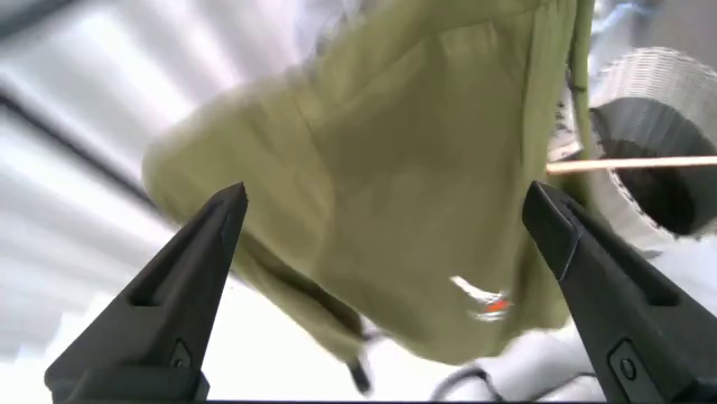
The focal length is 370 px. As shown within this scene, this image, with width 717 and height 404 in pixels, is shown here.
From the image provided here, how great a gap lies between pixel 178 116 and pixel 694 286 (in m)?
1.570

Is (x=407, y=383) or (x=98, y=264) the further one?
(x=98, y=264)

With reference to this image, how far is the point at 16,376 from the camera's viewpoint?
1.480 m

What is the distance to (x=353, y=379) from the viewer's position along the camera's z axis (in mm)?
1124

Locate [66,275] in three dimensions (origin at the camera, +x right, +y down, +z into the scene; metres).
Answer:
(-1.053, 0.256, 1.278)

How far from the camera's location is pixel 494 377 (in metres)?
1.042

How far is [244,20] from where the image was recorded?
0.974m

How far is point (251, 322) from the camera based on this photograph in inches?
52.77

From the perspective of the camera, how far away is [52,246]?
1.162 m

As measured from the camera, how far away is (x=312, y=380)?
3.863 feet

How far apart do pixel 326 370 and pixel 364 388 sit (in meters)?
0.148

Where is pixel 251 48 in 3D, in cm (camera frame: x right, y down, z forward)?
(-31.1, -45.1, 104.0)

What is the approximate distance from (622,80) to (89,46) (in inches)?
54.73

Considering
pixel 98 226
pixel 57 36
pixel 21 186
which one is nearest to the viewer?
pixel 57 36

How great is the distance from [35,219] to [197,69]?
67.4 centimetres

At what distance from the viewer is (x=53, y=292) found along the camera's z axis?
1296 millimetres

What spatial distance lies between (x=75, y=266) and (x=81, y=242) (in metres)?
0.124

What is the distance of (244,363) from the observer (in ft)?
4.170

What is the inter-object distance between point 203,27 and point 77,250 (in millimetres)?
891

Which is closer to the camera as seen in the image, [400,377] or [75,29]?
[75,29]

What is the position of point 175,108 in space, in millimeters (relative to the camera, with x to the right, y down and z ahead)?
(-553, -290, 1079)

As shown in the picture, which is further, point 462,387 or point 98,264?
point 98,264

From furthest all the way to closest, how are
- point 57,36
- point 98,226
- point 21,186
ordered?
point 98,226 > point 21,186 > point 57,36
